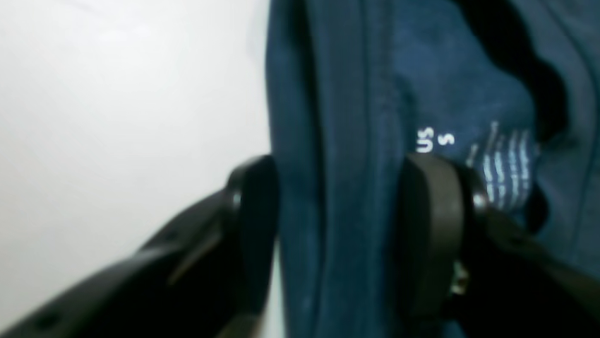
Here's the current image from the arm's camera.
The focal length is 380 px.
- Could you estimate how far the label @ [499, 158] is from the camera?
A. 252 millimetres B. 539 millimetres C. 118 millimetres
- C
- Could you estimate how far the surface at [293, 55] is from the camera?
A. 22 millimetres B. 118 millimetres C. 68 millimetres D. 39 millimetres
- B
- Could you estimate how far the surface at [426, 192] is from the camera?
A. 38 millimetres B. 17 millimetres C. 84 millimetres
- C
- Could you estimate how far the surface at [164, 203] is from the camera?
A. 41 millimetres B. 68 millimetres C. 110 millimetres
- C
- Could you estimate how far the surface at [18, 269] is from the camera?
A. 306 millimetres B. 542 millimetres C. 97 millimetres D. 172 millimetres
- C
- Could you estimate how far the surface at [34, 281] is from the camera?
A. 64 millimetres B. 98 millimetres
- B
